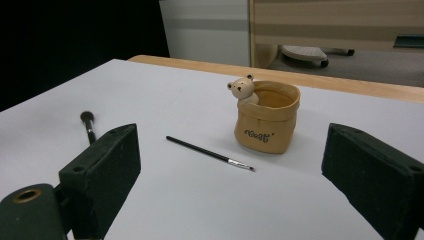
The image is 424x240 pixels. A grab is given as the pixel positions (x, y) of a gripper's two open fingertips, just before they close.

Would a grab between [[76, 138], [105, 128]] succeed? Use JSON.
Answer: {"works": true}

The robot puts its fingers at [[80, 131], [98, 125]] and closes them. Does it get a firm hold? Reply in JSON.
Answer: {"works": true}

